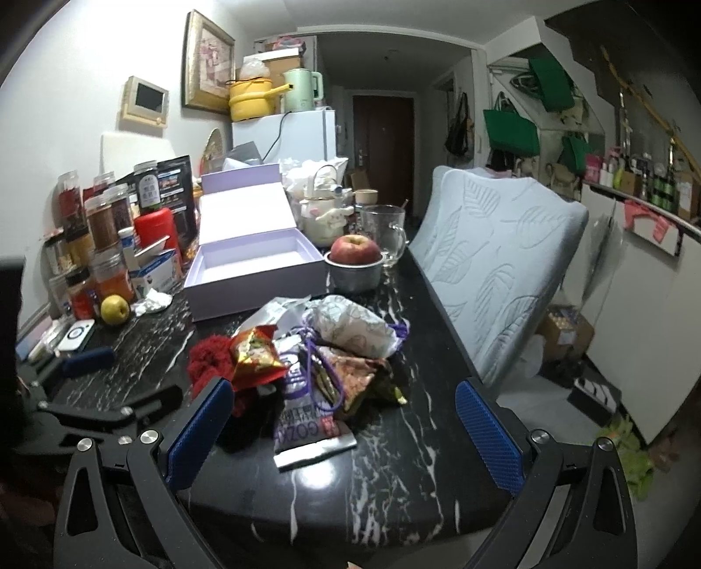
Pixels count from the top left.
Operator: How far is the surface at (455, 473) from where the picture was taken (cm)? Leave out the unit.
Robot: 16.8
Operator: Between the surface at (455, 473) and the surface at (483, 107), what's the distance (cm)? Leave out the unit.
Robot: 224.0
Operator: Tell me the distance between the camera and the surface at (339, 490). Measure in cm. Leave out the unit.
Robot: 16.5
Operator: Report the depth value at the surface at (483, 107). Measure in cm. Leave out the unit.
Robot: 144.2
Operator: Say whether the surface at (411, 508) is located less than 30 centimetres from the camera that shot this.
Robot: Yep
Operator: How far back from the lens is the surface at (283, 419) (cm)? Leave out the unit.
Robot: 19.8
